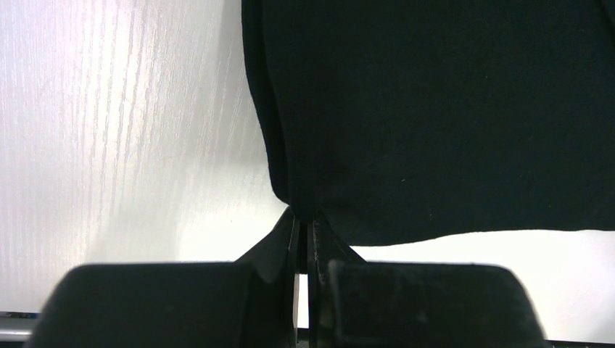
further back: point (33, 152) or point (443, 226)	point (443, 226)
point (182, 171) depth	0.167 meters
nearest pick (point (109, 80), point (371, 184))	point (109, 80)
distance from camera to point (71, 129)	0.147 meters
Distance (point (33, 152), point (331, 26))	0.154 meters
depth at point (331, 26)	0.142 meters
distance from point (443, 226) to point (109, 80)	0.214 meters
